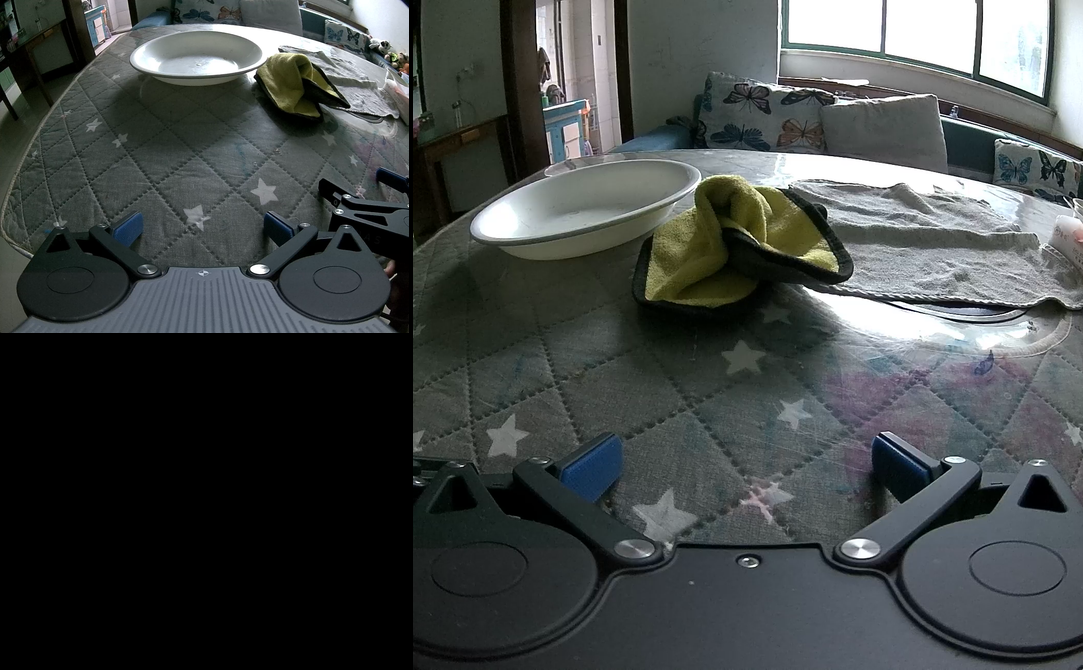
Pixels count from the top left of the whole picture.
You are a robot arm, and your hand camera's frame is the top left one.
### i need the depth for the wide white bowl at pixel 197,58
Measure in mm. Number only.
319

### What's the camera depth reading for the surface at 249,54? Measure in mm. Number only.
288

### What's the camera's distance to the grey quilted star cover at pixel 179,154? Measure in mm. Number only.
195

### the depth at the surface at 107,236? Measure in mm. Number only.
80

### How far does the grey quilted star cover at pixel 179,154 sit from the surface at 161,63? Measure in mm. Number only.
213

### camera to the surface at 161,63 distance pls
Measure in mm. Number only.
305

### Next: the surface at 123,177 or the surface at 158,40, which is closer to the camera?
surface at 123,177

